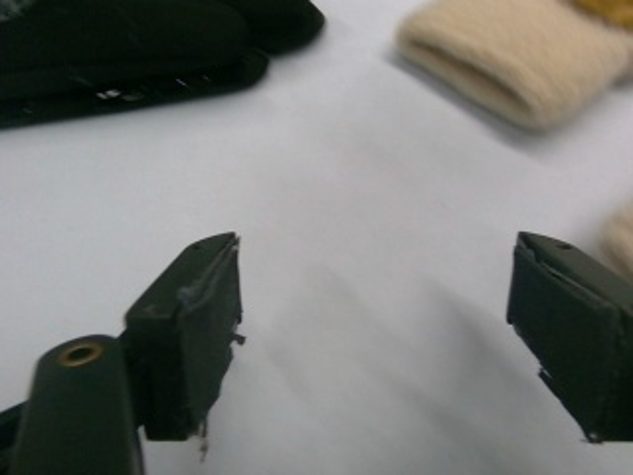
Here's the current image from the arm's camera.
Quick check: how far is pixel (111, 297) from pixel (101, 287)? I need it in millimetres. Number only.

5

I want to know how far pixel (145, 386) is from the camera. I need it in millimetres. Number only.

67

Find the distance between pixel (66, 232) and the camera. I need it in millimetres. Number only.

139

